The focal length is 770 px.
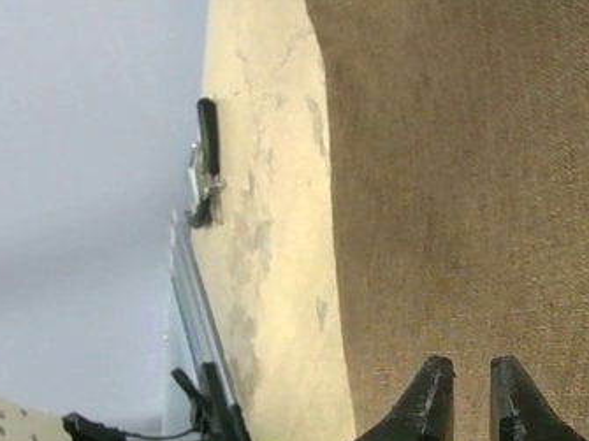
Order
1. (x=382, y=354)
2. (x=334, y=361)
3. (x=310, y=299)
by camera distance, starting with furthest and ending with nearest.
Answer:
1. (x=310, y=299)
2. (x=334, y=361)
3. (x=382, y=354)

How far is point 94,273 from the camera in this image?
0.817m

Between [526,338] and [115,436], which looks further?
[115,436]

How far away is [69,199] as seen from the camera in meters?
0.765

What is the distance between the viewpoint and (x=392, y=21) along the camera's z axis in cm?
29.2

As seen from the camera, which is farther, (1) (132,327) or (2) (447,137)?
(1) (132,327)

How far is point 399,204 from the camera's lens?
0.282m

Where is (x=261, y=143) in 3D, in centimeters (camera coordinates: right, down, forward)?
(-1.8, -4.8, 50.5)

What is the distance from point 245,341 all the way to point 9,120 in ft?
0.972

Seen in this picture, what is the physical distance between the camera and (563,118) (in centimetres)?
19.7

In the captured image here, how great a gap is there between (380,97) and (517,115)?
0.289 ft

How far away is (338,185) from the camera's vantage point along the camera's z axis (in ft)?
1.061

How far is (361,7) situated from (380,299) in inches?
4.53

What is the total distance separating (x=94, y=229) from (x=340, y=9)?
51.9 centimetres

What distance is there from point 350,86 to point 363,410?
13.0 cm

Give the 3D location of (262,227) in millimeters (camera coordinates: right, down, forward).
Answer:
(-18, 5, 505)

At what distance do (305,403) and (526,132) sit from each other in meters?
0.259

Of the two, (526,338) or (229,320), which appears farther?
(229,320)

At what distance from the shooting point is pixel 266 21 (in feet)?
1.592

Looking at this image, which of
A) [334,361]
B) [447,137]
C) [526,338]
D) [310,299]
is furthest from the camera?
[310,299]

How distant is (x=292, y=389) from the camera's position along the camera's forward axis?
450 millimetres

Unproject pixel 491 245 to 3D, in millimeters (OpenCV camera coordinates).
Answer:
(60, 7, 228)

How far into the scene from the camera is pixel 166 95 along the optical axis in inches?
28.56
